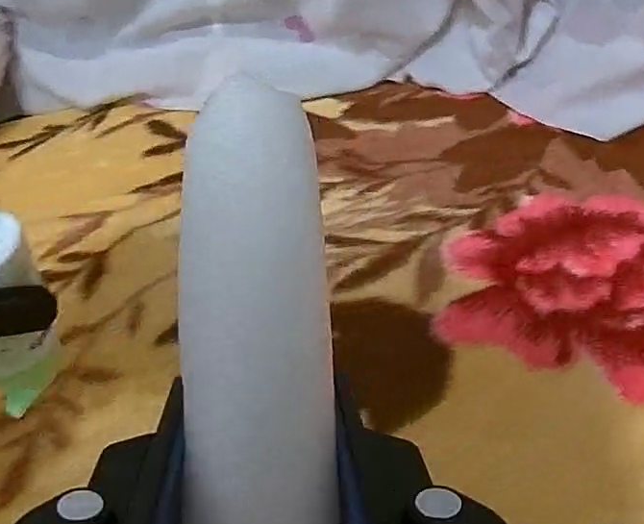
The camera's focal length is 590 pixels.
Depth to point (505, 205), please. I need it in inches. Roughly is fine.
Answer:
15 in
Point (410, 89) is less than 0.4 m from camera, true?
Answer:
no
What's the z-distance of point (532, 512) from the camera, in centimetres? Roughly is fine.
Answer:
22 cm
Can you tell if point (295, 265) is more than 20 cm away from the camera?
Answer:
no
